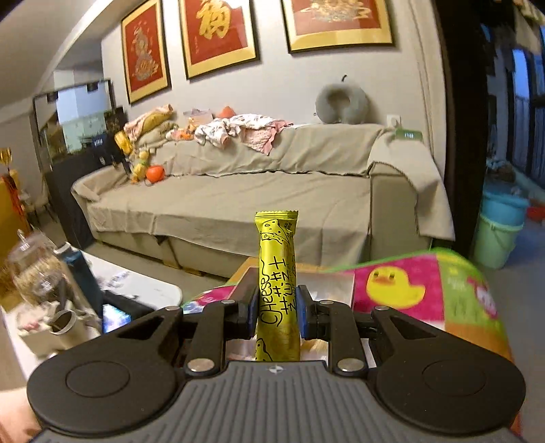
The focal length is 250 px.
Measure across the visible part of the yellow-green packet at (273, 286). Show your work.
Actual size ~ 1.8 cm
Edges: (259, 286), (295, 286)
Size in pixels = 295 - 259 = 36 px
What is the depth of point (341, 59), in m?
1.293
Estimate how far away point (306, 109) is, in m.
1.542
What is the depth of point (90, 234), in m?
2.009
